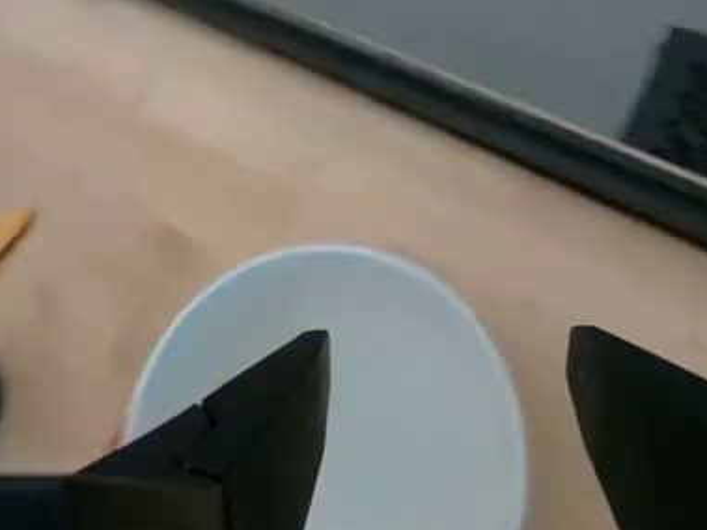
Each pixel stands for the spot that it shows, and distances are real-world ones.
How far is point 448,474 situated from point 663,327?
110 mm

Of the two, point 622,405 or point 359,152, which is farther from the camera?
point 359,152

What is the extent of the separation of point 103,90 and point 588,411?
0.373 m

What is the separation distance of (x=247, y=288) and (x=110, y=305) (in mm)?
134

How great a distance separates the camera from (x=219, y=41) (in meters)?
0.365

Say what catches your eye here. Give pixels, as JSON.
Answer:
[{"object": "bowl", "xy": [340, 396]}]

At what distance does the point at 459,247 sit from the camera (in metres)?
0.287

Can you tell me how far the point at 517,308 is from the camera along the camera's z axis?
27.2 centimetres

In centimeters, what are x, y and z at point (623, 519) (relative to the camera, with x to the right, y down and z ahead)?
(3.9, 3.7, 8.6)

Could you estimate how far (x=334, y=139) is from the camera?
0.323 m

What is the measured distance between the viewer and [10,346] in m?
0.359

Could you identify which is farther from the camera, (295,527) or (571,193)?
(571,193)

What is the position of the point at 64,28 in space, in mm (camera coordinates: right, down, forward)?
(-193, -158, 411)

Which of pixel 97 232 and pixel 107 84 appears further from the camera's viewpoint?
pixel 107 84

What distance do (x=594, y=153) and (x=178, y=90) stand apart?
0.242 m

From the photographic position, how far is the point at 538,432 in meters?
0.257

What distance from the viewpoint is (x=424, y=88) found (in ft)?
0.973

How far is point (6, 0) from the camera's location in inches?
17.22
